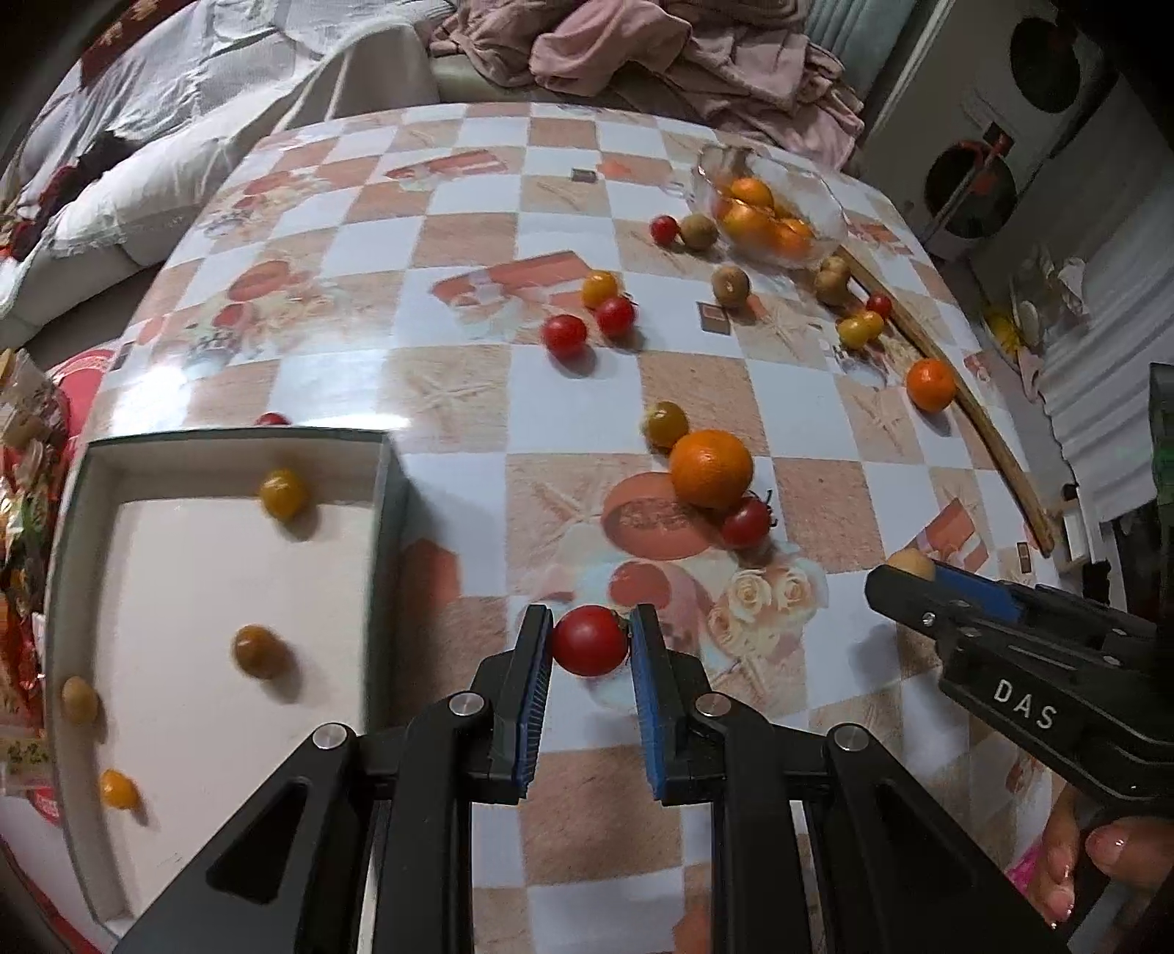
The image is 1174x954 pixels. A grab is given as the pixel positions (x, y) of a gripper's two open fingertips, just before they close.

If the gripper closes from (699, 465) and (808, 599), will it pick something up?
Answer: No

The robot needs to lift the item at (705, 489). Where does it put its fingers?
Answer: [[659, 536], [752, 448]]

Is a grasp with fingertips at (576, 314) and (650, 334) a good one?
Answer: Yes

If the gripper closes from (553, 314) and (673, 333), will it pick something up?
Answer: Yes

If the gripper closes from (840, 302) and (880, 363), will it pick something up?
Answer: No

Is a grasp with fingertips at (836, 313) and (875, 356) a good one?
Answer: Yes

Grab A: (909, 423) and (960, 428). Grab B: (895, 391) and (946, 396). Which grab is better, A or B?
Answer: B

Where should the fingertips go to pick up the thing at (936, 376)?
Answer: [[897, 360], [945, 426]]

